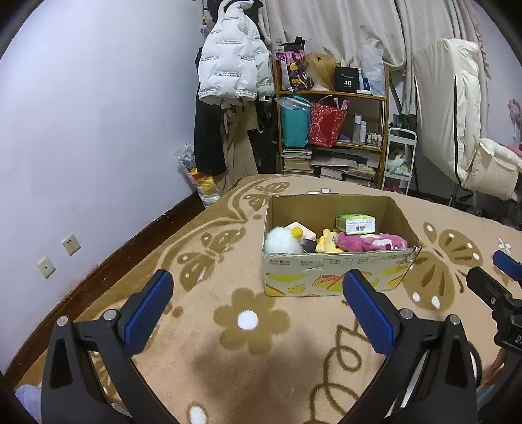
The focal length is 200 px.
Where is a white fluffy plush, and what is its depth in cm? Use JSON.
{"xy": [280, 241], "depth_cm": 26.4}
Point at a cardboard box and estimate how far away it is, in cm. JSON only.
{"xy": [330, 277], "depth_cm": 26.9}
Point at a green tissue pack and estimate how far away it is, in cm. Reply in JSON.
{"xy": [356, 223], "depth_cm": 29.6}
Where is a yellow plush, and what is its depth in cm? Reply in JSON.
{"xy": [328, 243], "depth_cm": 32.7}
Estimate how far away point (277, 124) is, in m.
1.259
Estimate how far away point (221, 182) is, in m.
1.303
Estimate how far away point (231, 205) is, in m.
0.591
